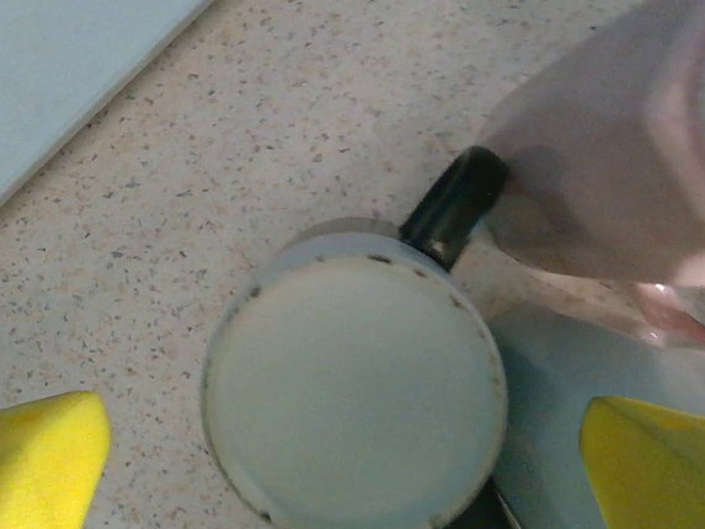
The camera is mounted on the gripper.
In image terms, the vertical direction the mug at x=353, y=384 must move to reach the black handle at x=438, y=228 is up.
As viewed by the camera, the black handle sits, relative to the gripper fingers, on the right.
